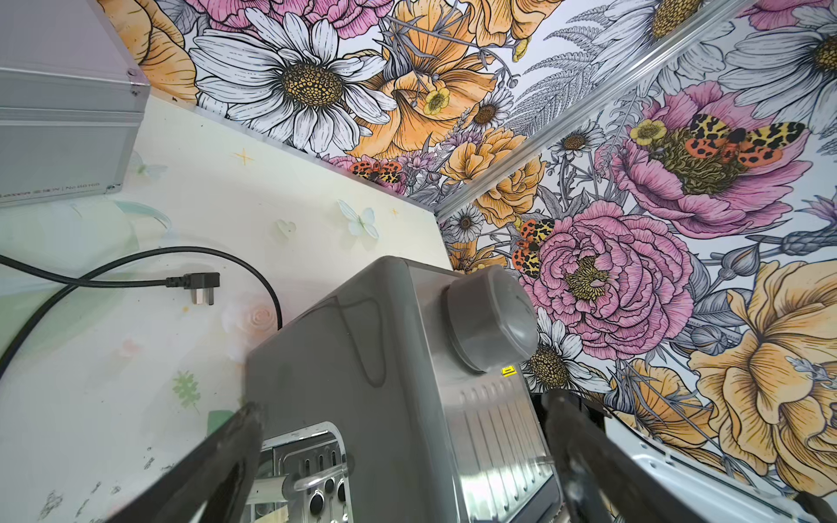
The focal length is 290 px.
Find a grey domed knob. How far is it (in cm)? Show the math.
Location: (486, 300)
Edges: (450, 332), (531, 305)
Size in pixels = √((531 − 450)² + (332 − 305)²) = 85 px
Real size ≈ 6.4 cm
Distance from the camera = focal length × real size / size in pixels = 290 × 6.4 / 85 = 21.8 cm
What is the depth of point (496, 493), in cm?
19.2
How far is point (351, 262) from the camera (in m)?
0.591
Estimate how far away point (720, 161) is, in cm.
59.4
